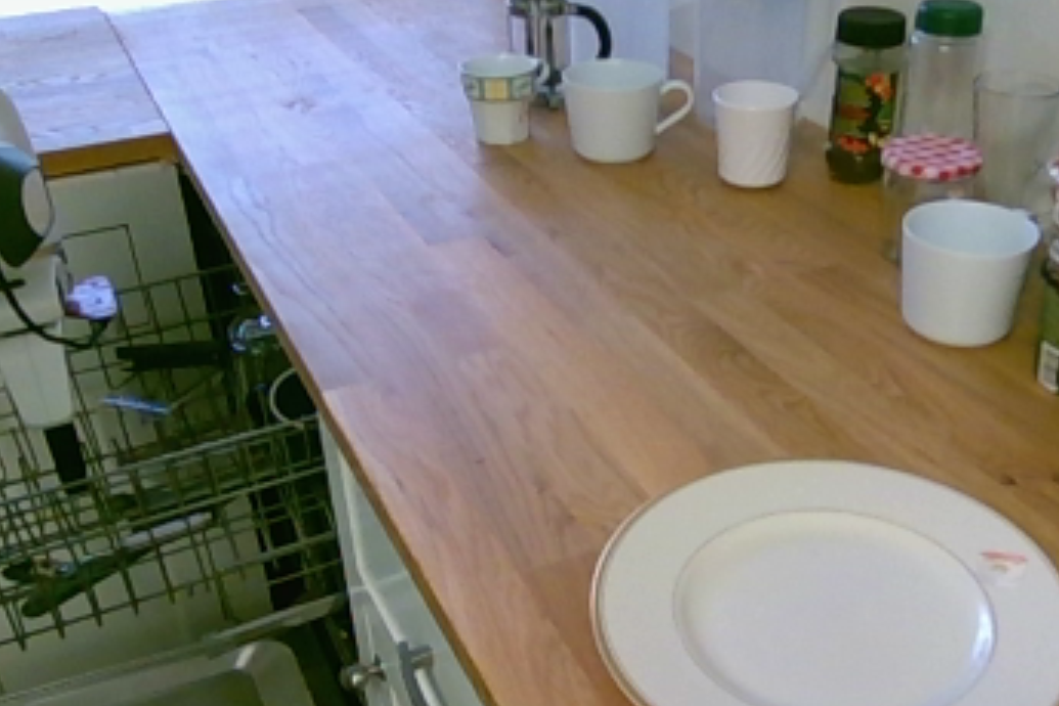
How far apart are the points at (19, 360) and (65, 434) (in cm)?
11.3
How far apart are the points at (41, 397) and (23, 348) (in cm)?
4.0
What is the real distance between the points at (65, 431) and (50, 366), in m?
0.10
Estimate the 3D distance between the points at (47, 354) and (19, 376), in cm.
2.6
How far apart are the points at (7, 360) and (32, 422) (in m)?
0.05
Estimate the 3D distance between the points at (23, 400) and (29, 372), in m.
0.02
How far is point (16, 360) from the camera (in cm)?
90.1
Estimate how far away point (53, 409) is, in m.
0.92
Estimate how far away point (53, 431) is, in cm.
99.1
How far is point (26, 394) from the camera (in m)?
0.91
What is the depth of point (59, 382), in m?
0.92
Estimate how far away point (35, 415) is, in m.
0.92
